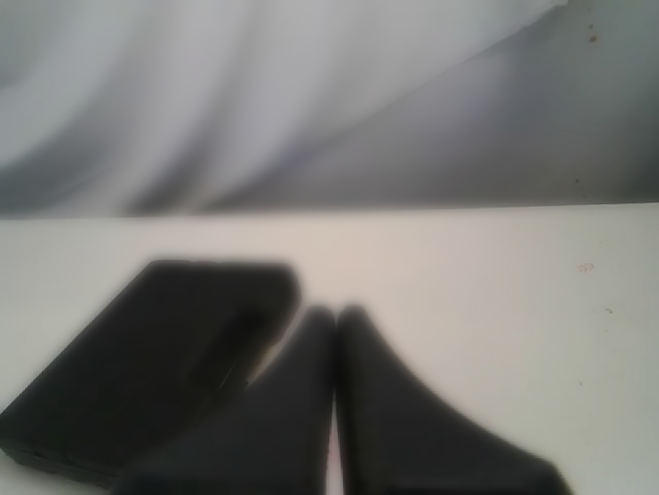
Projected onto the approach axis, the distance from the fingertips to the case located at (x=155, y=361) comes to 33.4cm.
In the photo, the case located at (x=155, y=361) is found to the left of the gripper.
